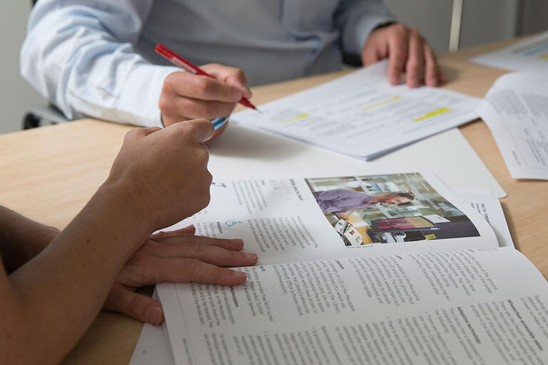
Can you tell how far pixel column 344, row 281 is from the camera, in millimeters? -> 683 millimeters
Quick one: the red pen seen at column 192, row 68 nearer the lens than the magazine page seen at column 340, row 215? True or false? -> false
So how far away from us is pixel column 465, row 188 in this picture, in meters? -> 0.853 meters
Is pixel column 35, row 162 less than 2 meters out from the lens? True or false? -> true
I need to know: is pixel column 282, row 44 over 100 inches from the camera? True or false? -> false
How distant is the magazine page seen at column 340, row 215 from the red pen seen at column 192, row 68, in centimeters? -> 26.0 centimeters
